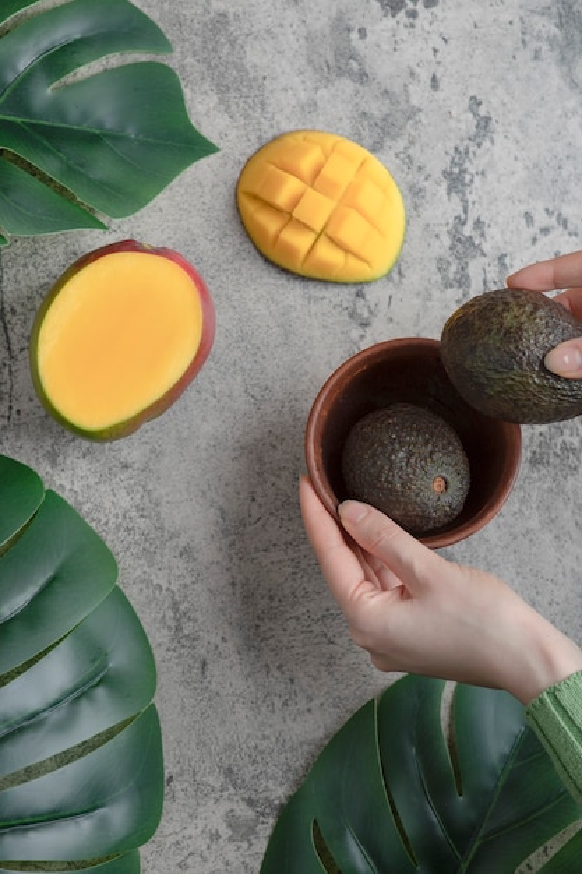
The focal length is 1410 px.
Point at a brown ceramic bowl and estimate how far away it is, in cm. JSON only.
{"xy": [420, 388], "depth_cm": 77.1}
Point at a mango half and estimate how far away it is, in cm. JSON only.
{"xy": [120, 338], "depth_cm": 74.9}
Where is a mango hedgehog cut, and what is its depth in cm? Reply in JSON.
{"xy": [321, 207], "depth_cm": 80.6}
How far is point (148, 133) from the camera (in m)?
0.78
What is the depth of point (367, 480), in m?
0.72
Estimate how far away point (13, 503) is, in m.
0.74
